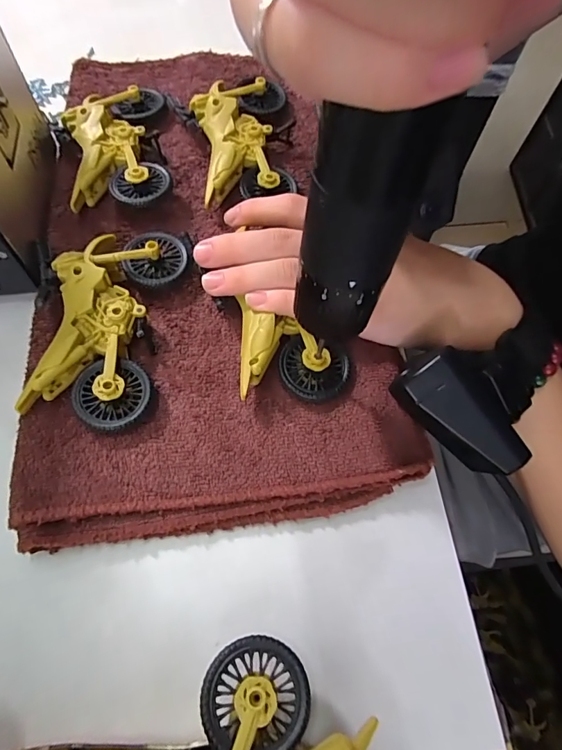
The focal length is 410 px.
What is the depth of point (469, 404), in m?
0.190
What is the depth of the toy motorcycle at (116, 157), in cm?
26.6
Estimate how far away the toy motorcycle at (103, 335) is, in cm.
21.6
